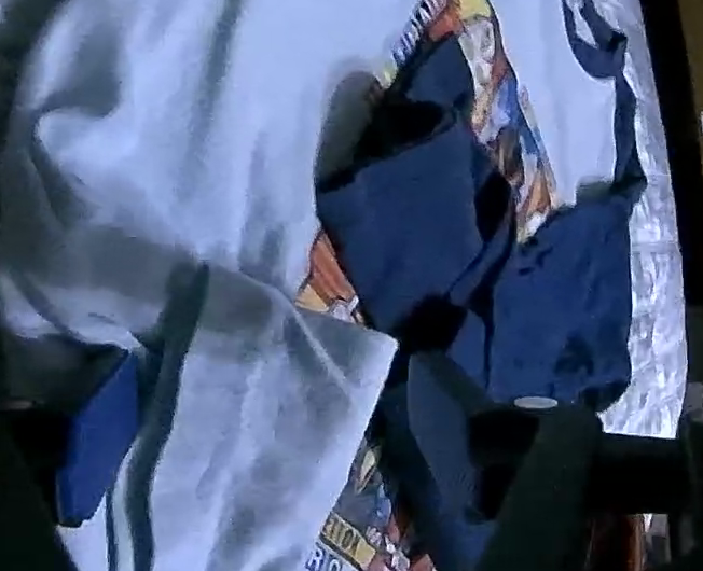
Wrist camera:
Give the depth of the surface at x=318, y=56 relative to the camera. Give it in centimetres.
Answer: 20.4 centimetres
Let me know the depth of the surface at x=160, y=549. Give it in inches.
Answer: 6.4 inches
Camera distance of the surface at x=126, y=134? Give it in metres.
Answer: 0.152 metres
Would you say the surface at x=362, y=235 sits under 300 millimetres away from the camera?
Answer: yes
